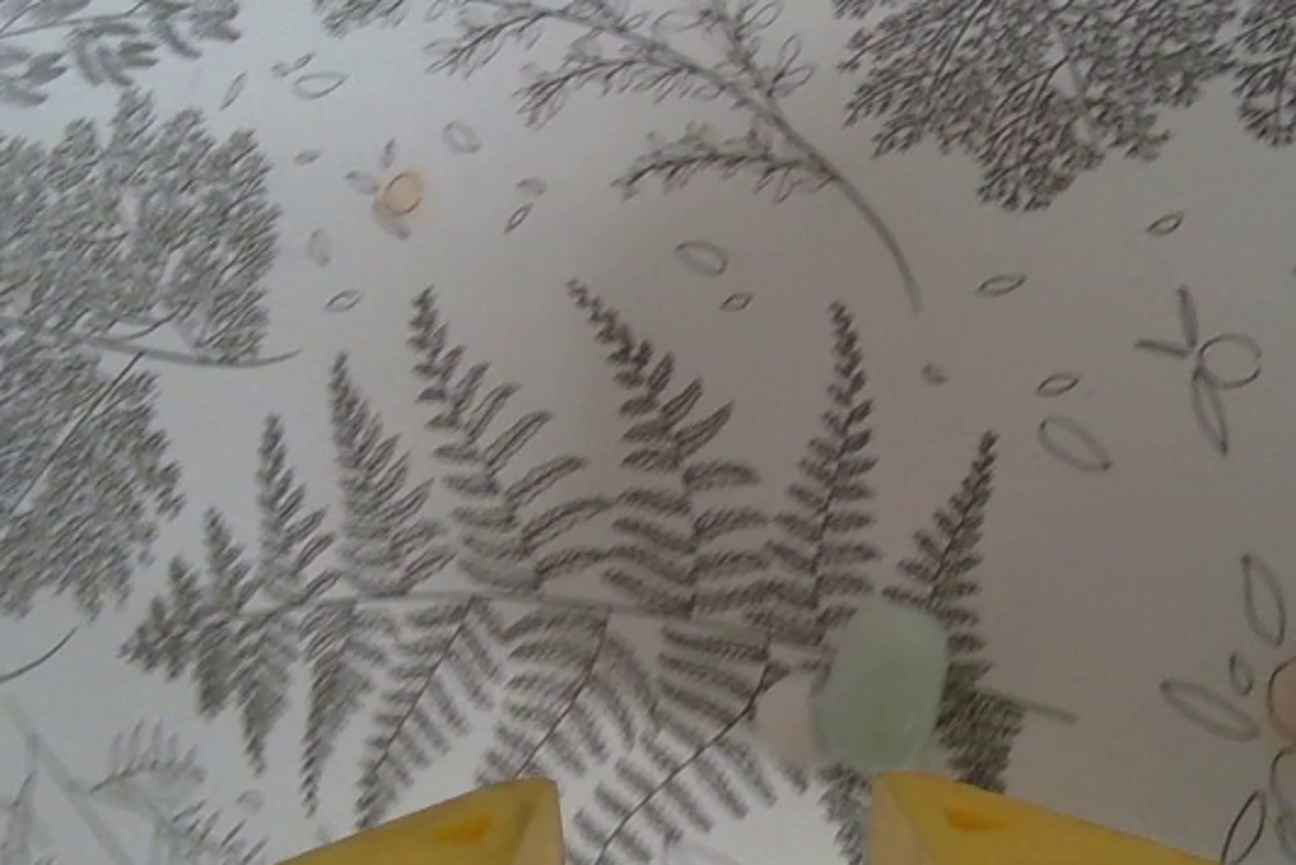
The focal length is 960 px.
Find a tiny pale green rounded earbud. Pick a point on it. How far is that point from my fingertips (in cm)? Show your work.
Where the fingertips would meet: pixel (715, 819), depth: about 9.3 cm
Tiny pale green rounded earbud: pixel (887, 690), depth: about 12.3 cm
Forward = object depth - fingertip depth = 12.3 - 9.3 = 3.0 cm
Right of the fingertips: about 2.3 cm
Down from the fingertips: about -0.5 cm
Total distance = sqrt(forward^2 + right^2 + down^2) = sqrt(3.0^2 + 2.3^2 + (-0.5)^2) = 3.8 cm
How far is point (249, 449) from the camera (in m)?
0.172
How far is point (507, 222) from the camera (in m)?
0.158
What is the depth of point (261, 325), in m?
0.175
